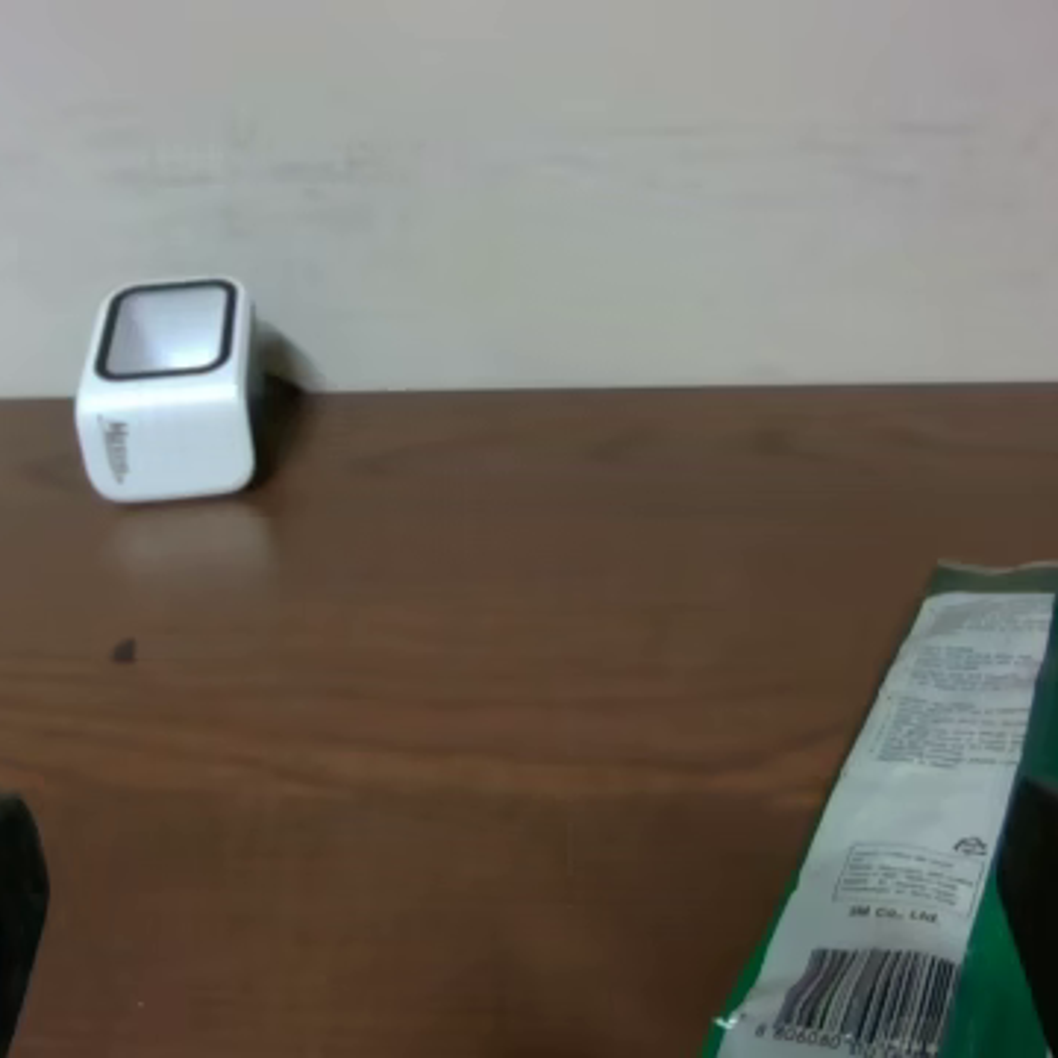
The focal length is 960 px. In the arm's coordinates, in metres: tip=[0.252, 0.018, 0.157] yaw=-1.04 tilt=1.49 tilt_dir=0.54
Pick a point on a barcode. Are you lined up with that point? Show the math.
Barcode: pixel (871, 997)
Going straight down, the gripper lands: below the picture
Offset right in the picture ≈ 0.076 m
Offset up in the picture ≈ 0.074 m
Picture right, in the arm's axes = (cos(yaw), sin(yaw)) = (cos(-1.04), sin(-1.04)) = (0.506, -0.862)
Picture up, in the arm's axes = (-sin(yaw), cos(yaw)) = (0.862, 0.506)
Move = offset right × picture right + offset up × picture up = 0.076 × (0.506, -0.862) + 0.074 × (0.862, 0.506) = (0.102, -0.028) m
Target = tip + move = (0.252, 0.018) + (0.102, -0.028) = (0.354, -0.010) m
Distance to move = √(0.102² + (-0.028)²) = 0.106 m
Lined up (within 0.02 m)? 0.106 ≥ 0.02, so no
